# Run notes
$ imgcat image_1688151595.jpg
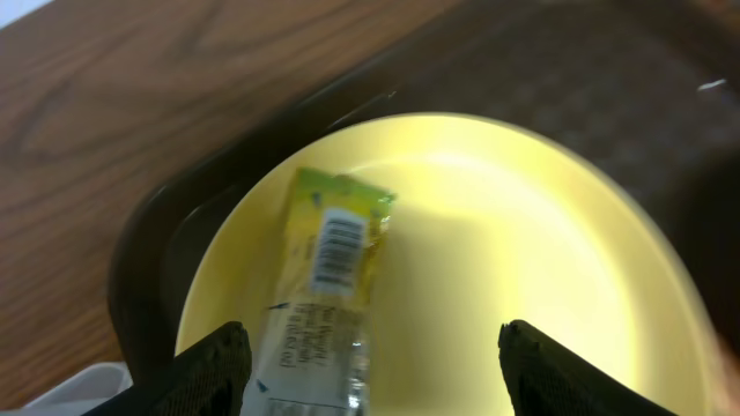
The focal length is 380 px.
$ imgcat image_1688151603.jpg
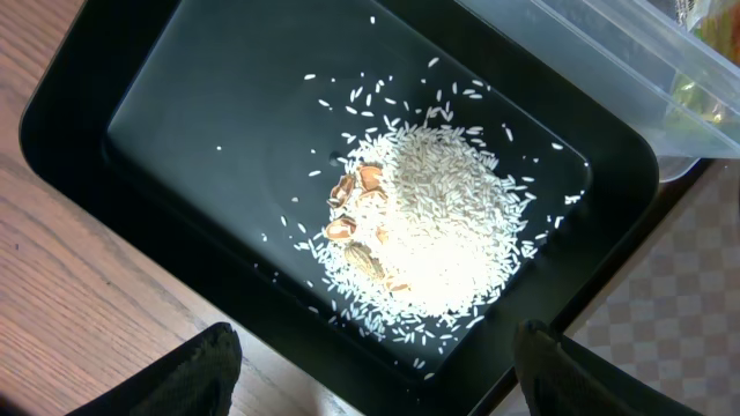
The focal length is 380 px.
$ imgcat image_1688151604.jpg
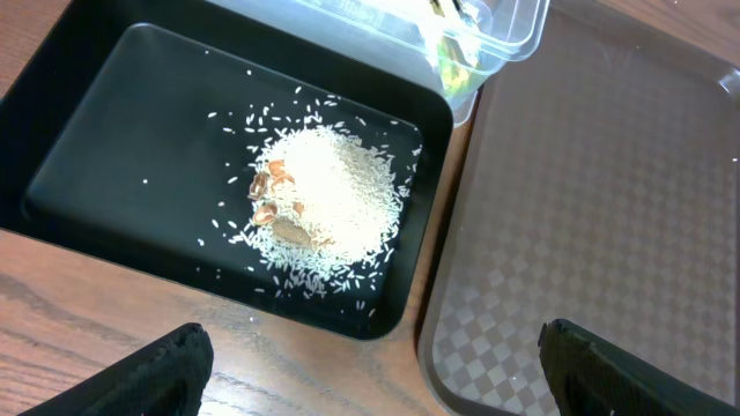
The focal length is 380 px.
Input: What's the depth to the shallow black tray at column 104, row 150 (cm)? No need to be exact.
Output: Its depth is about 26 cm.
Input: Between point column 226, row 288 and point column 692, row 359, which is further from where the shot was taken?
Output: That's point column 692, row 359.
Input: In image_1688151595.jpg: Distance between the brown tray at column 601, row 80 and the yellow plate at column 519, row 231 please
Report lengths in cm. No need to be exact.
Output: Roughly 9 cm.
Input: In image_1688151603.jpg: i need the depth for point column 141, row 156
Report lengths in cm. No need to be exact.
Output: About 23 cm from the camera.
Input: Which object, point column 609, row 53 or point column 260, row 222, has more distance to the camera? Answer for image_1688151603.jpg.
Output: Point column 260, row 222 is further.
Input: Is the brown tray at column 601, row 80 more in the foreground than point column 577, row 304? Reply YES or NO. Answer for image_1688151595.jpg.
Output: NO
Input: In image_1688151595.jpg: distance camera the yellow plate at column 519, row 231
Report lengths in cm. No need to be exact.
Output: Maybe 16 cm.
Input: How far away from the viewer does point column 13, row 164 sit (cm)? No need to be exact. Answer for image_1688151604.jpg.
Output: Close to 24 cm.
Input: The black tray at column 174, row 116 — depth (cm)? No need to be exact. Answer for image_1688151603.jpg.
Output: 22 cm, roughly.
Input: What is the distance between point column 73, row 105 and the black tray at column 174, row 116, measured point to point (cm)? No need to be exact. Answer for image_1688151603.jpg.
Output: Looks like 5 cm.
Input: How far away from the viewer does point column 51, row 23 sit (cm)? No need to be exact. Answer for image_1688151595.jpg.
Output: It's about 24 cm away.
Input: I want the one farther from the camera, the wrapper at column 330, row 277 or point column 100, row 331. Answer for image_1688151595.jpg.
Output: Point column 100, row 331 sits farther back.
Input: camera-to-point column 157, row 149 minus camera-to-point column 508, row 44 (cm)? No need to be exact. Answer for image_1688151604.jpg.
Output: By about 5 cm.
